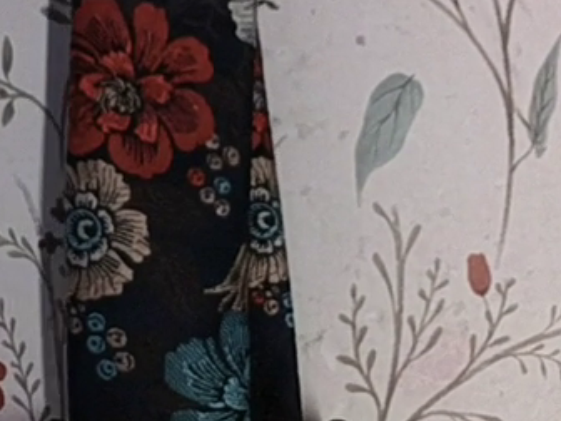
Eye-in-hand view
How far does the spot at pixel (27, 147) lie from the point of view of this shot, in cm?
10.1 centimeters
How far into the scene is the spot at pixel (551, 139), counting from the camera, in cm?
11.6 centimeters
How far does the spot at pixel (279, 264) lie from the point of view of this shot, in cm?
10.2 centimeters
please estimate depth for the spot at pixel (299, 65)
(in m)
0.110 meters
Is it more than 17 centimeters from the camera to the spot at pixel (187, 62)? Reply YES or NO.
NO
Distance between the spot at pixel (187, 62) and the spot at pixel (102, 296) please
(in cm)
4.2 centimeters
